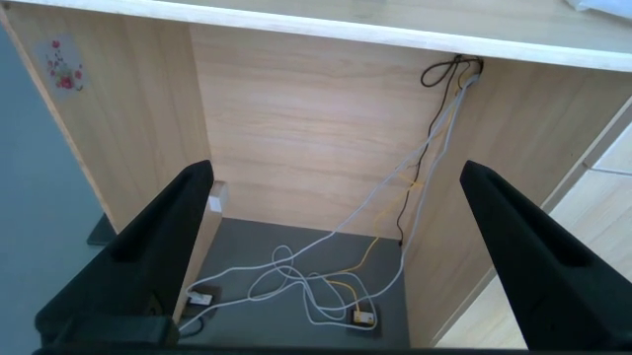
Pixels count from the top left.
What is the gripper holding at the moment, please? Nothing at all.
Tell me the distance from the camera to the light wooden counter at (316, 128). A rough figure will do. 42 inches.
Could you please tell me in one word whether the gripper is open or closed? Open.
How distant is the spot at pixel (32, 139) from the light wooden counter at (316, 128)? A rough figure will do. 54 inches.
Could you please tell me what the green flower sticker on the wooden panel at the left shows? The sticker on the left panel shows red and pink flowers, rather than being a green flower sticker.
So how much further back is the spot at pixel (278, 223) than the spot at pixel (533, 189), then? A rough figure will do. 32 inches.
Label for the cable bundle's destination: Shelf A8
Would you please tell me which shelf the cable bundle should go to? The cable bundle should go to shelf A8.
